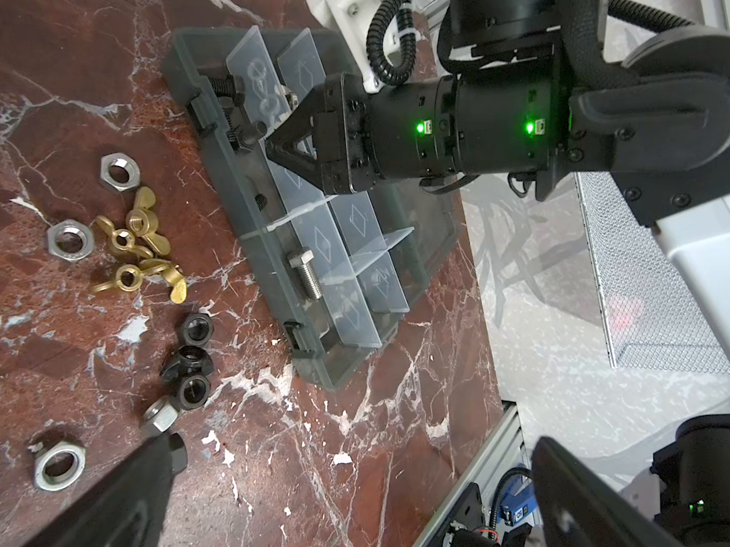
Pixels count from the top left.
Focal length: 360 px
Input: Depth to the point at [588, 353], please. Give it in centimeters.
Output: The point at [588, 353] sits about 63.4 cm away.
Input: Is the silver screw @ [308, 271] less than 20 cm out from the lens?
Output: no
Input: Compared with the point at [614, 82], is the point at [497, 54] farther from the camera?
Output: yes
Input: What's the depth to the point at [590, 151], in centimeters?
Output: Around 16.6 cm.
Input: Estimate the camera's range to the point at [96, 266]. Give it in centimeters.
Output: Its depth is about 23.8 cm.
